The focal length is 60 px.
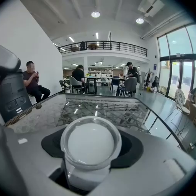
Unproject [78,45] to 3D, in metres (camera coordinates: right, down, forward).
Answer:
(-1.296, -3.780, 3.099)

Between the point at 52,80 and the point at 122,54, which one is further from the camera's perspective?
the point at 122,54

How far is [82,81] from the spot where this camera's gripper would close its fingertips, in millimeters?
1614

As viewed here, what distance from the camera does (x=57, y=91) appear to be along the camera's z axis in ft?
6.802

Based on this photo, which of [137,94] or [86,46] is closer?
[137,94]

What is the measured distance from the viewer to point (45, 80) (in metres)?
1.423

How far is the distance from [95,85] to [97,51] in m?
2.661

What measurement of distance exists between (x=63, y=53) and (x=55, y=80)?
10.209 ft

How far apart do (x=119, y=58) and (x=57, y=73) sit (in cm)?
411.2

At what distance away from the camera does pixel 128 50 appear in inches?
129.68

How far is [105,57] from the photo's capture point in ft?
12.542

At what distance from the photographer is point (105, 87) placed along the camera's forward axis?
3.903 metres

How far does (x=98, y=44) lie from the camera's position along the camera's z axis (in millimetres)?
3227

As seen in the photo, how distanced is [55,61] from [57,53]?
0.487 meters

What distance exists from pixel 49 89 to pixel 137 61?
5.905 m

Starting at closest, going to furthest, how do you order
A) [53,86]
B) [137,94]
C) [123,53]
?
[53,86] < [137,94] < [123,53]

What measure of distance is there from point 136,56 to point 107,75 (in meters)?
2.590

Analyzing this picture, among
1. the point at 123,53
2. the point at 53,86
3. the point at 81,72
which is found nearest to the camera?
the point at 81,72

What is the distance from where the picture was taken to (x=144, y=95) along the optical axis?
2.489 metres

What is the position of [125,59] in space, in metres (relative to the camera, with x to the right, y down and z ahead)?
(2.143, -2.917, 3.750)

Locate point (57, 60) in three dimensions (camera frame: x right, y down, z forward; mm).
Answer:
(-1753, -1655, 1892)

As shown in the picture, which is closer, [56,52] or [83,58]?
[56,52]

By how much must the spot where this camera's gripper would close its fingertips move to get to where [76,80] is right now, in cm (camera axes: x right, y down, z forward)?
(-56.9, -54.3, 135.9)

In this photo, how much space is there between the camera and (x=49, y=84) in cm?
159.7

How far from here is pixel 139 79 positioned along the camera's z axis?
2101 millimetres

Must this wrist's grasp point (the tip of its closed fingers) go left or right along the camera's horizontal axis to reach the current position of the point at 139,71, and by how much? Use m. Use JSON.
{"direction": "right", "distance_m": 1.714}
